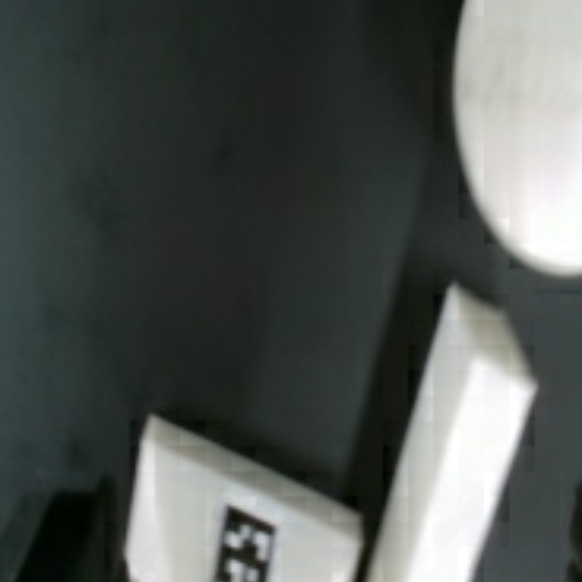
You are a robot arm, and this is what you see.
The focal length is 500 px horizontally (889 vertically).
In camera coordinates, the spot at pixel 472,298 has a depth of 175 mm.
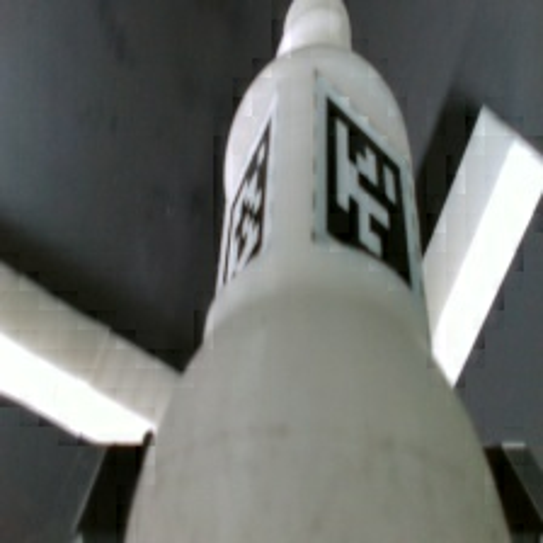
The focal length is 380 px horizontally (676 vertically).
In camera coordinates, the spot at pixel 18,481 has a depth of 255 mm.
